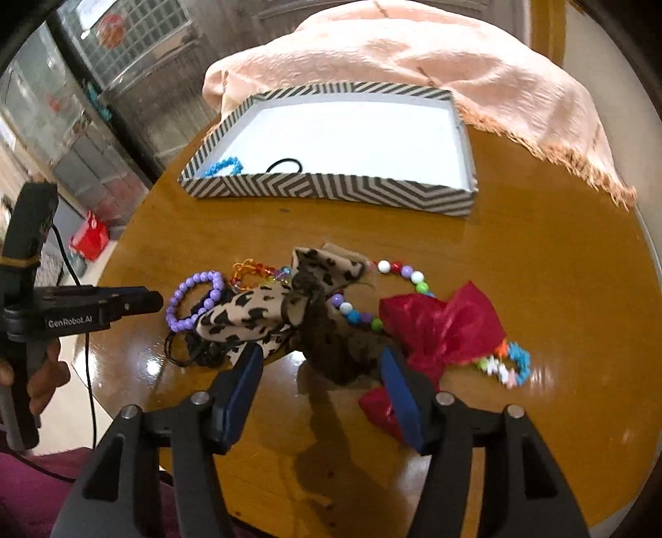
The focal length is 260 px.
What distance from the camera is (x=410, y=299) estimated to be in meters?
0.149

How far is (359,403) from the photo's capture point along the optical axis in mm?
140

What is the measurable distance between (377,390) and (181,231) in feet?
0.896

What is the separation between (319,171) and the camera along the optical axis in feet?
0.848

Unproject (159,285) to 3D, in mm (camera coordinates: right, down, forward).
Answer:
(-179, 3, 242)

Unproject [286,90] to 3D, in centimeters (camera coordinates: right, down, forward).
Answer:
(-5.5, -31.4, 32.4)

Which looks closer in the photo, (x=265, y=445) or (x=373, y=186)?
(x=265, y=445)

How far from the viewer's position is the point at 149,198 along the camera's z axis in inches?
13.39

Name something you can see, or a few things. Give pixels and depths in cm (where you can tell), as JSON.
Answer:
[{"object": "striped tray", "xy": [331, 190], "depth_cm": 22.2}, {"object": "pink fringed cloth", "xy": [413, 54]}, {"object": "leopard-print bow", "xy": [248, 311], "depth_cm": 9.8}, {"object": "red bow", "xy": [442, 323], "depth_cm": 13.9}]

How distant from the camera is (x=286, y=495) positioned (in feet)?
0.429

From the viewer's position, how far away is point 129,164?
0.948 metres

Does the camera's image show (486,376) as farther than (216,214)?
No

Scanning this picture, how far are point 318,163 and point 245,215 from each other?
0.100 m

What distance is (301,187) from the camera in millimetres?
228

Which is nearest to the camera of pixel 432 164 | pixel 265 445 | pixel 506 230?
pixel 265 445

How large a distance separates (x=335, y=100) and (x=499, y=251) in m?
0.325

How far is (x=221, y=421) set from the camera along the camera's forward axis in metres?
0.067

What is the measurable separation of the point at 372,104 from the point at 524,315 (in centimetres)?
34.3
